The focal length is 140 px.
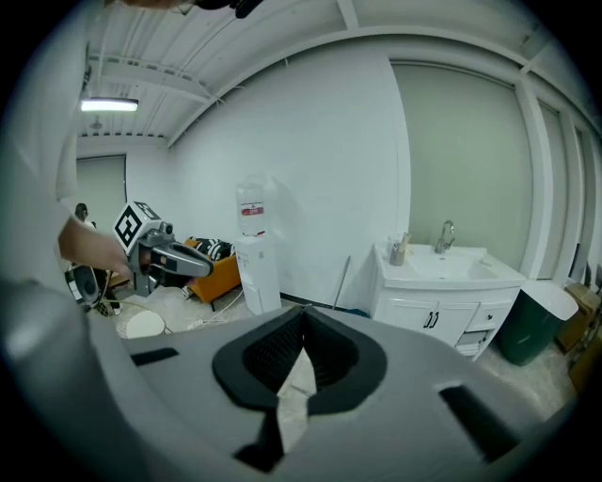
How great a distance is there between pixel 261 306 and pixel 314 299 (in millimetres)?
572

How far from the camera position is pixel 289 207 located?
4.565 ft

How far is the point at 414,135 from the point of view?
85.2cm

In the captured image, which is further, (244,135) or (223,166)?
(223,166)

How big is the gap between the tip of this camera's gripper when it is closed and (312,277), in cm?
139.8

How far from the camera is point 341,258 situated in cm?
126.3

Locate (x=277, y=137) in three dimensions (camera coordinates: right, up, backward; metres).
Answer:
(-0.252, 0.998, -1.271)

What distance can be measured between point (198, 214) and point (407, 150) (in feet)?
10.079

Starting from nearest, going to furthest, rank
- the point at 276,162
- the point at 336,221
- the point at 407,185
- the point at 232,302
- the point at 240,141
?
the point at 407,185 < the point at 336,221 < the point at 276,162 < the point at 240,141 < the point at 232,302

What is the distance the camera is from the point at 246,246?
1188 mm

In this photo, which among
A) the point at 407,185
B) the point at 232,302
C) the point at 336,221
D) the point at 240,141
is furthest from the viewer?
the point at 232,302

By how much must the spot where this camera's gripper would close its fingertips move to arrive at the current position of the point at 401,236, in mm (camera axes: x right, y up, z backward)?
(716, 50, -795)

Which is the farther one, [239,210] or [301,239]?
[301,239]

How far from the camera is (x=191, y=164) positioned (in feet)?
6.918

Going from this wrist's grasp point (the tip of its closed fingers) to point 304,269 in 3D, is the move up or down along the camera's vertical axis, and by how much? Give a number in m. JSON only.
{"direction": "down", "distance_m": 0.297}

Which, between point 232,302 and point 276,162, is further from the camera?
point 232,302

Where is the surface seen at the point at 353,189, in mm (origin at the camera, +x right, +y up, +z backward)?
(415, 378, -1088)

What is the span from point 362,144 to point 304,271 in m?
1.294

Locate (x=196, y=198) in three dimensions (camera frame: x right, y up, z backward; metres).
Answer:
(-1.923, 0.696, -2.209)

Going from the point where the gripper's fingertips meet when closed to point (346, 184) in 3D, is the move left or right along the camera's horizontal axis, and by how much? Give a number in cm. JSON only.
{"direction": "right", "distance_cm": 37.3}

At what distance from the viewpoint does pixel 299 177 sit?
4.162ft

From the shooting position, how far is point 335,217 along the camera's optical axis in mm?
1207

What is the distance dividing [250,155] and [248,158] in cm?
4.2

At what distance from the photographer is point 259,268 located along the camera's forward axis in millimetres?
1281

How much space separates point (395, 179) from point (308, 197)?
744 mm

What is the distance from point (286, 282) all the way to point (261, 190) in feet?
3.473

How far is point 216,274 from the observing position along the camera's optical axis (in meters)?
1.520
